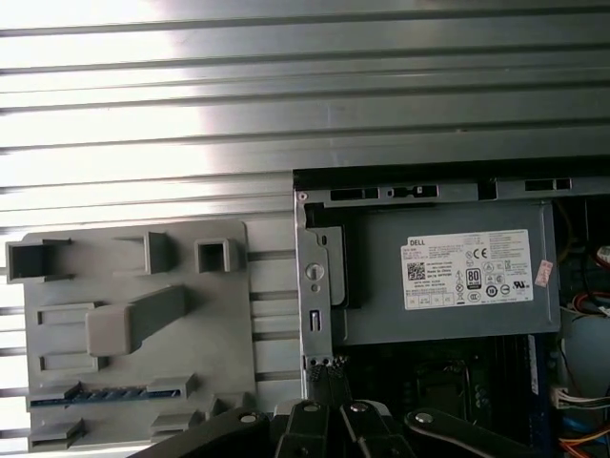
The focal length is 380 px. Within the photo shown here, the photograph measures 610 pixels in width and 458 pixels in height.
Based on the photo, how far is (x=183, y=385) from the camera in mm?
342

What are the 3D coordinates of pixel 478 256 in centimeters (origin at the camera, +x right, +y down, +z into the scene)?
(10.3, 1.3, 22.1)

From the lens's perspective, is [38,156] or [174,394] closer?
[174,394]

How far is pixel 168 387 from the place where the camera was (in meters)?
0.342

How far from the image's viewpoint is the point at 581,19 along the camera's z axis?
0.387 metres

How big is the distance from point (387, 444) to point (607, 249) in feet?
1.056

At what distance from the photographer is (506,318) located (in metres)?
0.221

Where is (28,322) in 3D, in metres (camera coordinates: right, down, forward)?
(-0.268, 0.086, 0.363)

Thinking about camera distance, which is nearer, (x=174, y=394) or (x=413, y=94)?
(x=174, y=394)

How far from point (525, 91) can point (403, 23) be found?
14.3 cm

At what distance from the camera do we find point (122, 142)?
377 millimetres

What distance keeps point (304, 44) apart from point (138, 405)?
0.392 m

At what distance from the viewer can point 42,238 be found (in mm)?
366

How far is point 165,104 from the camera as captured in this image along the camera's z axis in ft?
1.241

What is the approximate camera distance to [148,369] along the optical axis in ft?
1.191

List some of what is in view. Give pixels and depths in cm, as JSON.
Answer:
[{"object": "ram", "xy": [106, 393], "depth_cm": 34.8}]

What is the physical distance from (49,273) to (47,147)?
12.6 centimetres
